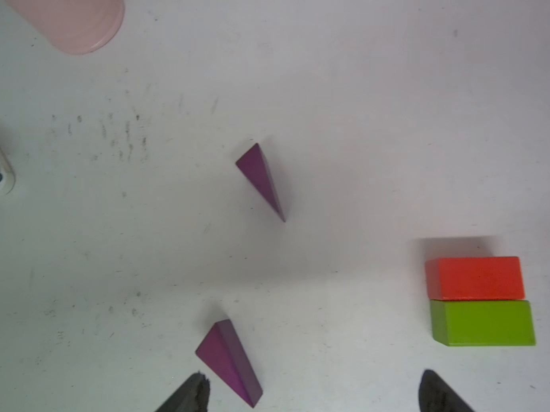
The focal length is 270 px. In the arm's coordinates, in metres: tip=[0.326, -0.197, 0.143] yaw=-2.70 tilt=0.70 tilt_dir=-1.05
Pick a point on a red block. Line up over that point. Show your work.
Red block: at (475, 277)
Where the gripper would land: (325, 337)
Offset right in the image ~ 0.113 m
Offset up in the image ~ 0.043 m
Image right, in the arm's axes = (cos(yaw), sin(yaw)) = (cos(-2.70), sin(-2.70)) = (-0.904, -0.427)
Image up, in the arm's axes = (-sin(yaw), cos(yaw)) = (0.427, -0.904)
Move = offset right * image right + offset up * image up = 0.113 * (-0.904, -0.427) + 0.043 * (0.427, -0.904) = (-0.084, -0.087) m
Goal = tip + move = (0.326, -0.197) + (-0.084, -0.087) = (0.242, -0.284) m
Length of the move = sqrt((-0.084)**2 + (-0.087)**2) = 0.121 m
Lined up already (within 0.02 m)? 0.121 >= 0.02, so no
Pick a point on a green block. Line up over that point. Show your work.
Green block: at (481, 322)
Where the gripper would land: (325, 337)
Offset right in the image ~ 0.113 m
Offset up in the image ~ 0.013 m
Image right, in the arm's axes = (cos(yaw), sin(yaw)) = (cos(-2.70), sin(-2.70)) = (-0.904, -0.427)
Image up, in the arm's axes = (-sin(yaw), cos(yaw)) = (0.427, -0.904)
Move = offset right * image right + offset up * image up = 0.113 * (-0.904, -0.427) + 0.013 * (0.427, -0.904) = (-0.097, -0.060) m
Goal = tip + move = (0.326, -0.197) + (-0.097, -0.060) = (0.229, -0.257) m
Length of the move = sqrt((-0.097)**2 + (-0.060)**2) = 0.114 m
Lined up already (within 0.02 m)? 0.114 >= 0.02, so no
